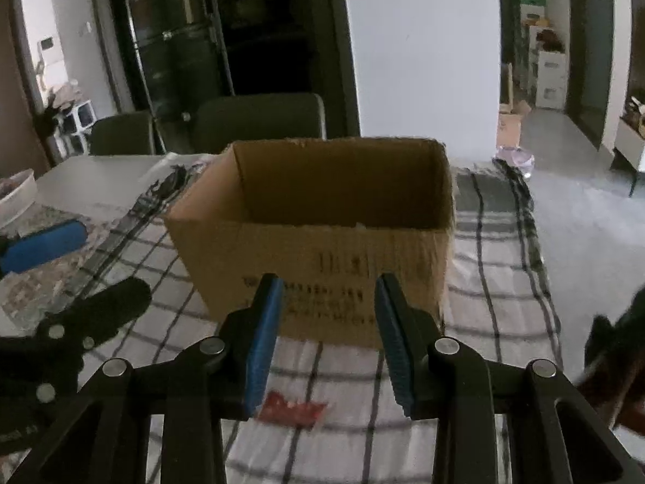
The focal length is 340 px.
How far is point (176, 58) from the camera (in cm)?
167.0
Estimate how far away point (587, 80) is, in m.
2.210
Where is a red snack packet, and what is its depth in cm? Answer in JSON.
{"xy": [276, 410], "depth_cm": 23.6}
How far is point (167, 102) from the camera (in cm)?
185.5
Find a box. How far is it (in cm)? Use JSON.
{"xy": [333, 213], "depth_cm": 39.2}
